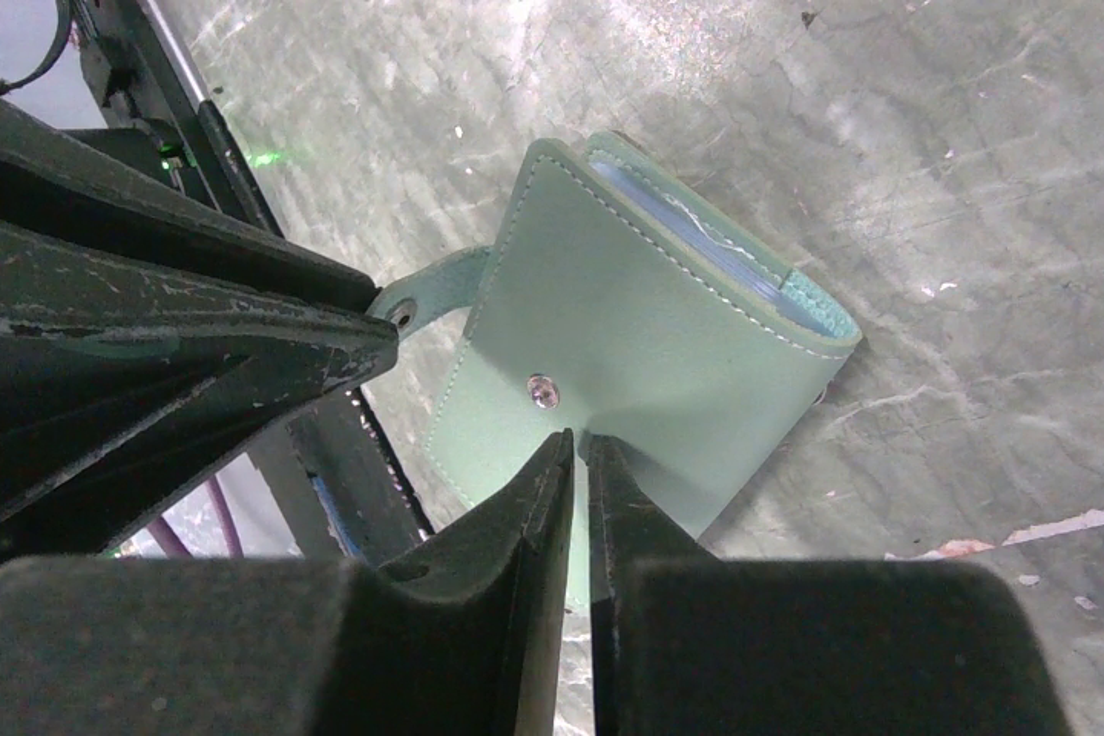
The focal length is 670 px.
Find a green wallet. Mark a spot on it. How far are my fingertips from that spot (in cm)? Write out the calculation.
Where the fingertips would meet: at (579, 448), depth ≈ 14.9 cm
Green wallet: at (653, 336), depth ≈ 13.2 cm
Ahead = object depth - fingertip depth = 13.2 - 14.9 = -1.7 cm
Right of the fingertips ≈ 1.5 cm
Down from the fingertips ≈ -2.4 cm
Total distance = √(ahead² + right² + down²) = √((-1.7)² + 1.5² + (-2.4)²) = 3.3 cm
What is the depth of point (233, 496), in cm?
39.8
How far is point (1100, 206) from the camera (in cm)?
10.3
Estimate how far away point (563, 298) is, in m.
0.140
